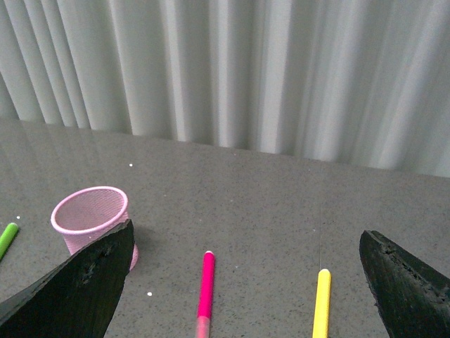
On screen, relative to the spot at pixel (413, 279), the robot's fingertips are higher.
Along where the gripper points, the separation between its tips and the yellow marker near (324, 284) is 15.8 centimetres.
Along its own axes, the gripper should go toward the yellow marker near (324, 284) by 11.7 centimetres to the right and 22.8 centimetres down.
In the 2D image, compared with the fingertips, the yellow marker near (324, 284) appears lower.
